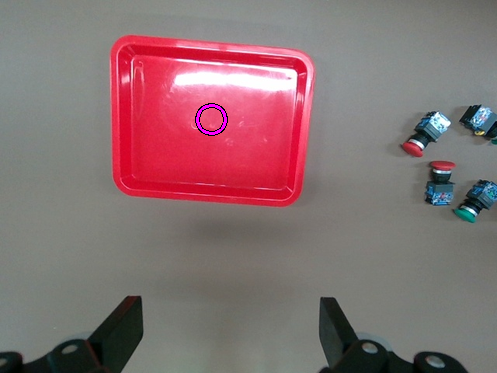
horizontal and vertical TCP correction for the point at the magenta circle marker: 2 inches to the left and 6 inches up
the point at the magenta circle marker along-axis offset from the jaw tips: 15 inches
